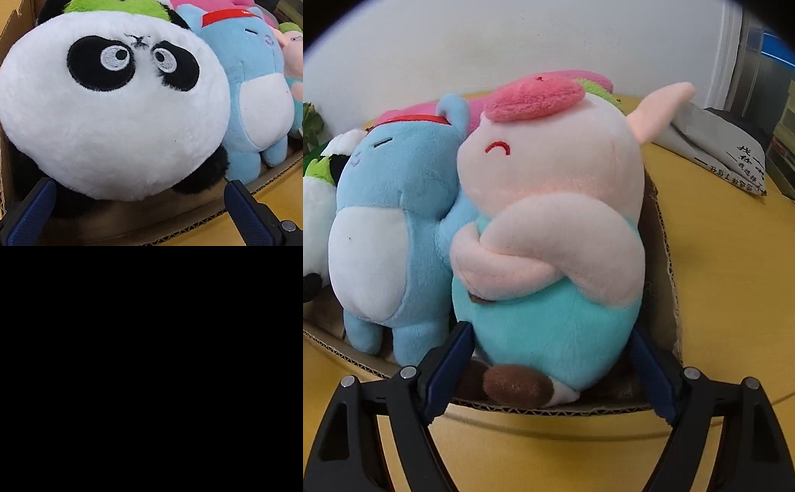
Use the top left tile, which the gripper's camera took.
In this image, the depth of point (x=279, y=207) is roughly 23.3 centimeters.
The depth of point (x=287, y=61) is 24.8 centimeters.
In this photo, of point (x=232, y=203) and point (x=173, y=198), the more distant one is point (x=173, y=198).
Between point (x=298, y=107) and point (x=301, y=7), the object deeper in the scene is point (x=301, y=7).
A string stretched from point (x=279, y=207) to point (x=232, y=203) would measure 19.8 centimeters.
